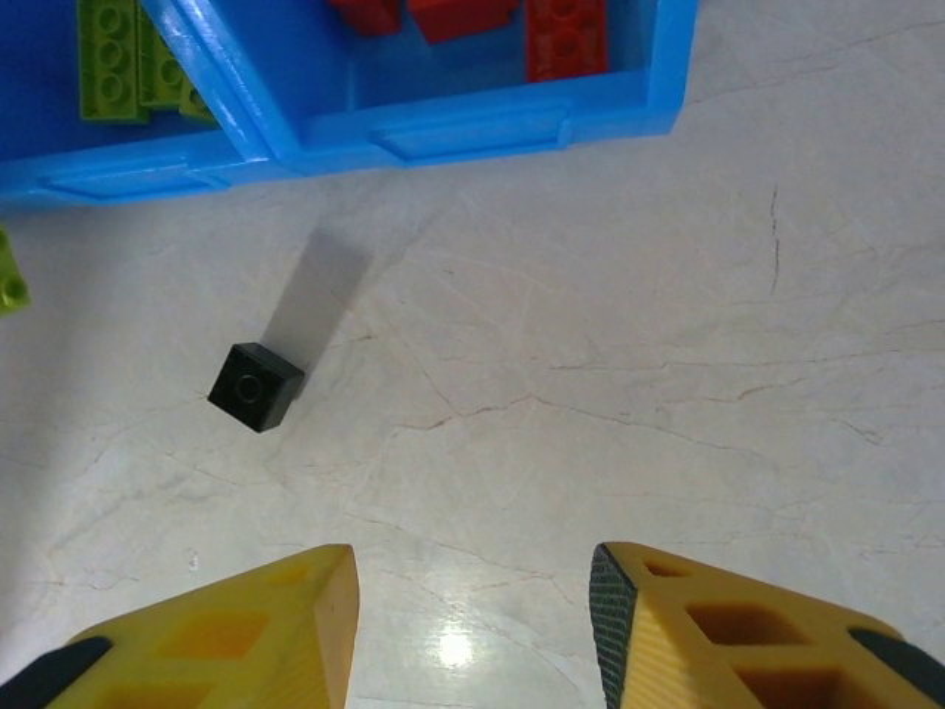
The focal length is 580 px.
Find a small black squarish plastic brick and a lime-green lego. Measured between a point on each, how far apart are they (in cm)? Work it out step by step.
Small black squarish plastic brick: pixel (257, 384), depth ≈ 27.2 cm
Lime-green lego: pixel (104, 28), depth ≈ 28.2 cm
Offset in the image plane ≈ 19.2 cm
Depth offset = 28.2 - 27.2 = 1.0 cm
Total distance = √(offset in the image plane² + depth offset²) = √(19.2² + 1.0²) = 19.2 cm
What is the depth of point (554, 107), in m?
0.204
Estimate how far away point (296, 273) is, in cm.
28.8
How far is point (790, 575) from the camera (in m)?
0.252
